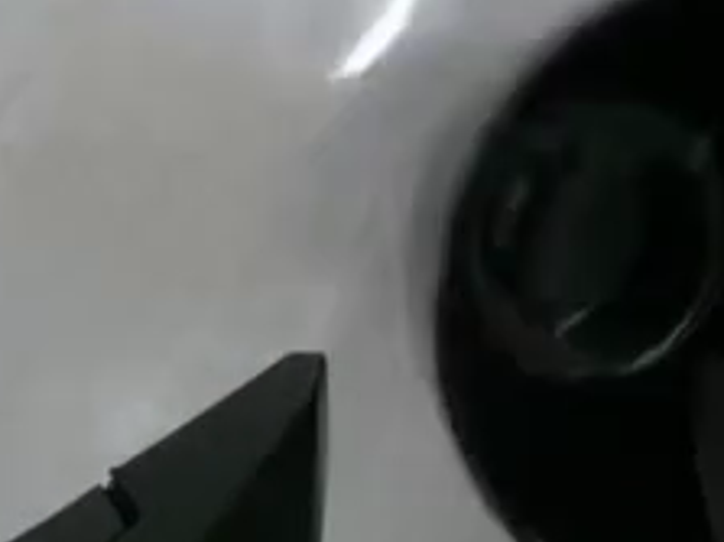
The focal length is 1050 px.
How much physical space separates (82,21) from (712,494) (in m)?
0.180

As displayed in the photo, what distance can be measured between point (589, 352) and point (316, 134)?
0.277ft

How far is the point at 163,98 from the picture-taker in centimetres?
23.8

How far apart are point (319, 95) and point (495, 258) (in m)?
0.056

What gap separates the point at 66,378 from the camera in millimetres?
245

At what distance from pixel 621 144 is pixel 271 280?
8.9 centimetres

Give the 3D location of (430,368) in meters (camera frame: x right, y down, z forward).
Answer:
(0.017, 0.024, 0.259)

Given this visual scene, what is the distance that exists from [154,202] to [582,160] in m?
0.100

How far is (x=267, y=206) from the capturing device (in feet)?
0.806

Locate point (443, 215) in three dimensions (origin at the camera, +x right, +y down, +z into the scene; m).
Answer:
(0.020, -0.013, 0.252)

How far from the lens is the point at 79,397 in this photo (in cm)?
24.6

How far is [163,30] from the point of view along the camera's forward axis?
23.5 centimetres

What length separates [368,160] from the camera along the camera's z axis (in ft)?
0.813

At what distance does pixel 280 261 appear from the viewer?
0.248 m

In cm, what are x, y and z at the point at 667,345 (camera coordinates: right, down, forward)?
(7.5, 1.8, 25.6)

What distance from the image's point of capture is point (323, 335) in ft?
0.830

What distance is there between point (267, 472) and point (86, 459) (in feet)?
0.586

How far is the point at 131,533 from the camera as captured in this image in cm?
6.9
